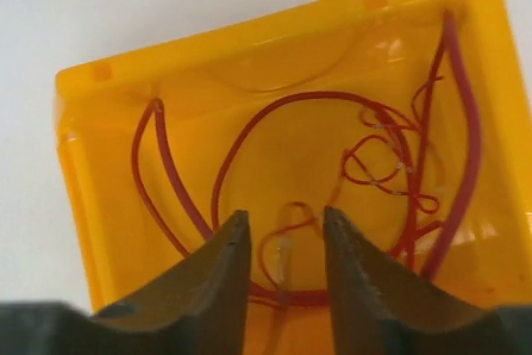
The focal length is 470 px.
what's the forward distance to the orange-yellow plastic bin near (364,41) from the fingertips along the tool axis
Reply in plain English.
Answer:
The orange-yellow plastic bin is 4.9 centimeters ahead.
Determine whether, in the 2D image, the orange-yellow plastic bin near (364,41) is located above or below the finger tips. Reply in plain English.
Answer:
The orange-yellow plastic bin near (364,41) appears above the finger tips in the 2D image.
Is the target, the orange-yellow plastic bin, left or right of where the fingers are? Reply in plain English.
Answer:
I'd say right.
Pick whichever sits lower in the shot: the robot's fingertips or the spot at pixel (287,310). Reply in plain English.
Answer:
In the shot, the spot at pixel (287,310) appears lower than the robot's fingertips.
